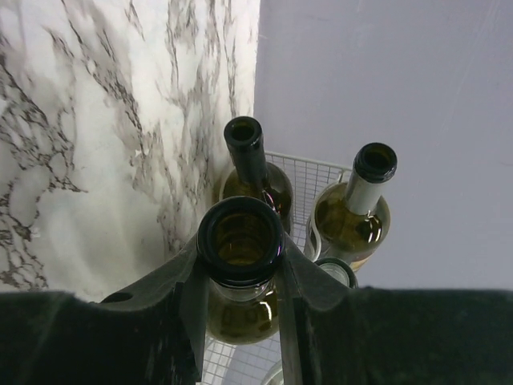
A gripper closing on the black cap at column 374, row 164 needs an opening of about 2.8 centimeters.
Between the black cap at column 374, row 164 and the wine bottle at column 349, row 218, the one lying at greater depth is the wine bottle.
